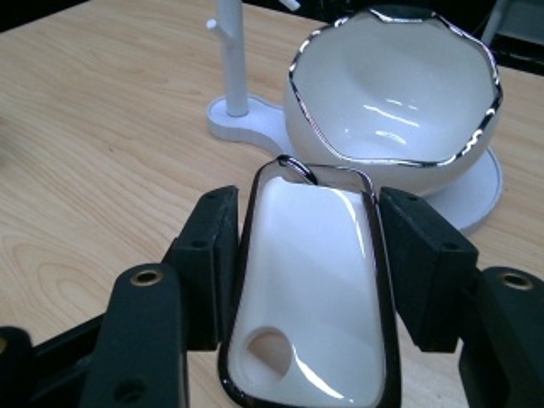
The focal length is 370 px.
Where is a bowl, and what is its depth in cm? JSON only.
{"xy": [391, 97], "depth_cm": 28.8}
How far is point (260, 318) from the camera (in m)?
0.077
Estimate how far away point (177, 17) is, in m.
0.537
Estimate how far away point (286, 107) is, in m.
0.238
